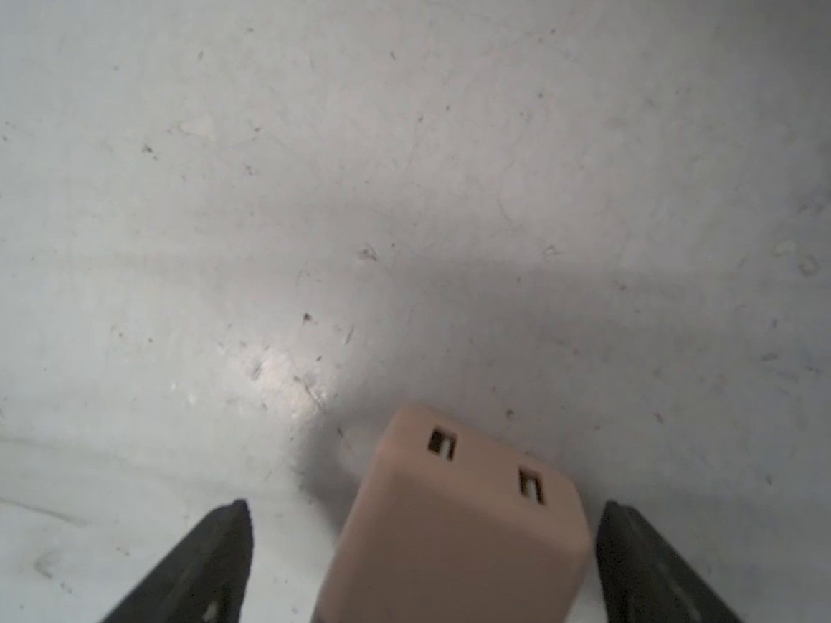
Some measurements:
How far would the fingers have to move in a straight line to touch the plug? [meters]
0.017m.

